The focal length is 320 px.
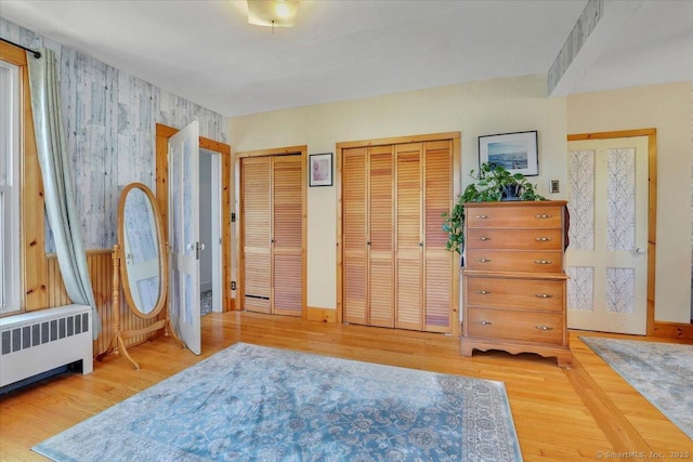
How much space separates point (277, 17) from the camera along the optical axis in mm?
1994

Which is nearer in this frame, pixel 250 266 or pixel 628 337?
pixel 628 337

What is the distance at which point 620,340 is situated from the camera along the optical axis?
2996mm

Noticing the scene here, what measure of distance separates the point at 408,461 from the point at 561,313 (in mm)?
1746

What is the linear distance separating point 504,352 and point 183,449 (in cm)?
247

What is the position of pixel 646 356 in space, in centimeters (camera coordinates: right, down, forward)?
(246, 103, 261)

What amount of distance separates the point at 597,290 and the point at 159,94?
487cm

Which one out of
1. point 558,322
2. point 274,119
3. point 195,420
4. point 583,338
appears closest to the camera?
point 195,420

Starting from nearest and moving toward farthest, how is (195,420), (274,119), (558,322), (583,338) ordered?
(195,420), (558,322), (583,338), (274,119)

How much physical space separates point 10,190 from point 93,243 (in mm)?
628

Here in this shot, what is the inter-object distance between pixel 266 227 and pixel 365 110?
1.82m

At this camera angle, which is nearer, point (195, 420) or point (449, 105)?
point (195, 420)

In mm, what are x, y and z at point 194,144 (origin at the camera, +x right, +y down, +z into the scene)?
(-1279, -728, 2684)

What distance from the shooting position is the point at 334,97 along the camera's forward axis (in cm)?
348

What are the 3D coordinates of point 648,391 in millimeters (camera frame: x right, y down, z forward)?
(1976, 1050, 2092)

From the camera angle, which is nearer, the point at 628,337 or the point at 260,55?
the point at 260,55

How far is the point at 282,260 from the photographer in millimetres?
3916

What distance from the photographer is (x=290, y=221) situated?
3871mm

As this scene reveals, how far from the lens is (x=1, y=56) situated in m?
2.09

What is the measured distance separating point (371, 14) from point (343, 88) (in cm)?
119

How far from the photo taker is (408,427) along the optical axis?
5.71 feet

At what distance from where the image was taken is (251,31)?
2.24 meters

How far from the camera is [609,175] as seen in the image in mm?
3211
